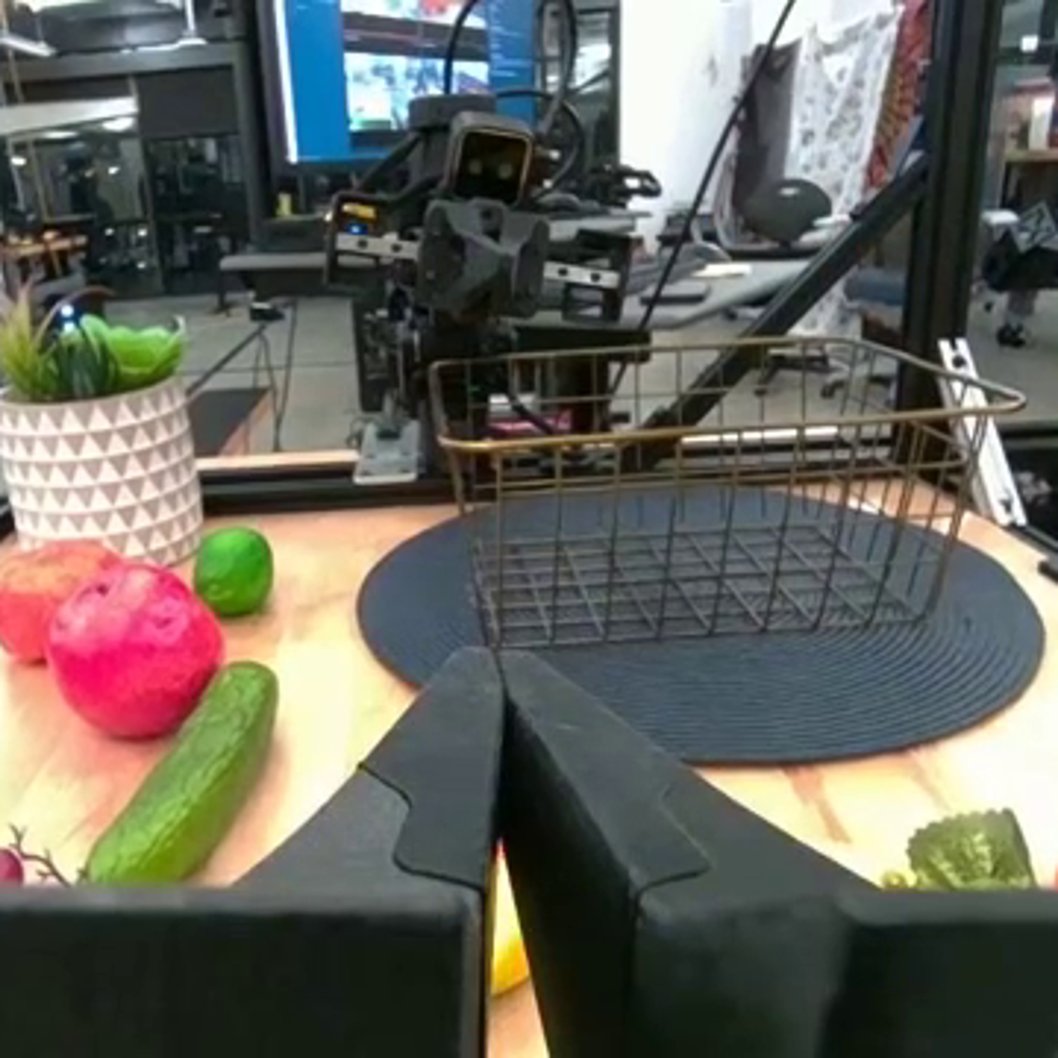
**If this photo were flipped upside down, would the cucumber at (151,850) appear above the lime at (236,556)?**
Yes

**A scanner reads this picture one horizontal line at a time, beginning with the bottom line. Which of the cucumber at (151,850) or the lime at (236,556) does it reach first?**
The cucumber

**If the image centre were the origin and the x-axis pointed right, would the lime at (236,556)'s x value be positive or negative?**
Negative

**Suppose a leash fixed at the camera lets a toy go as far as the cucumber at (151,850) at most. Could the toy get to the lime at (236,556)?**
No

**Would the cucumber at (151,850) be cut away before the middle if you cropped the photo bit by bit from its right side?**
No

